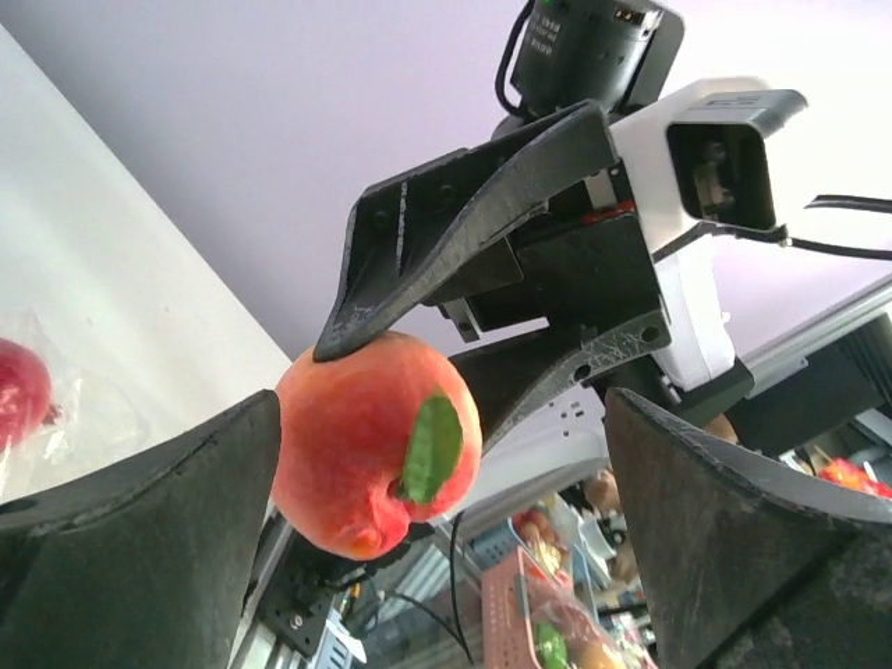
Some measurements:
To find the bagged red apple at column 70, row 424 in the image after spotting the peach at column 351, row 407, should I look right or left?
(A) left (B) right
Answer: A
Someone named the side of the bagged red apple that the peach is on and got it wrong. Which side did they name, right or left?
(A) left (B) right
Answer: A
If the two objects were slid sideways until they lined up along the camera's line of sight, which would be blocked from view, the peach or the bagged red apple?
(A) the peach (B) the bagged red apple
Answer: B
